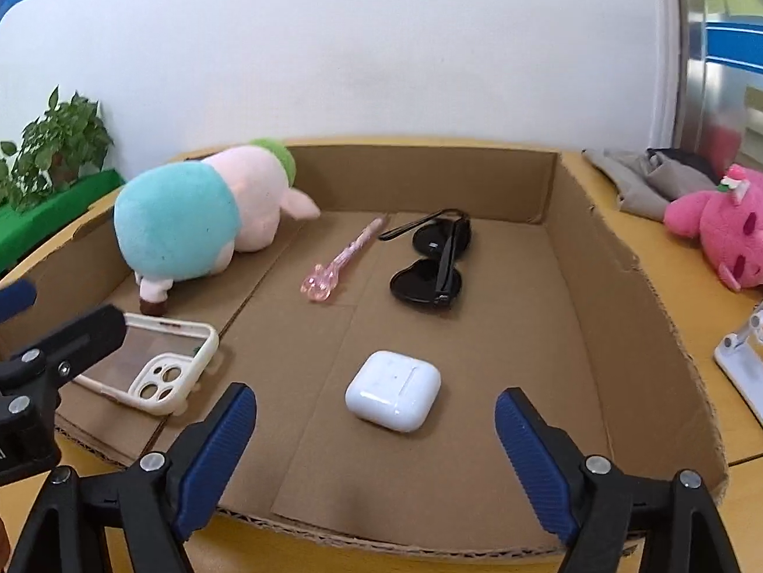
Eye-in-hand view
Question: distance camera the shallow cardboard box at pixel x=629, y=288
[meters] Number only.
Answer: 0.159

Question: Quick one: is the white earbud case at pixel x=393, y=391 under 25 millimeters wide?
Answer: No

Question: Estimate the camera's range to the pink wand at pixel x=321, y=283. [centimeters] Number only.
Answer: 26.9

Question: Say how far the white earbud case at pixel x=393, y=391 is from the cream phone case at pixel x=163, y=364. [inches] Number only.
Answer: 6.1

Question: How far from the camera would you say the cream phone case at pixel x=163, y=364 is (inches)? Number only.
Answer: 8.1

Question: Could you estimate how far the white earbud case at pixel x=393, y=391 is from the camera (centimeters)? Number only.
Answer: 17.4

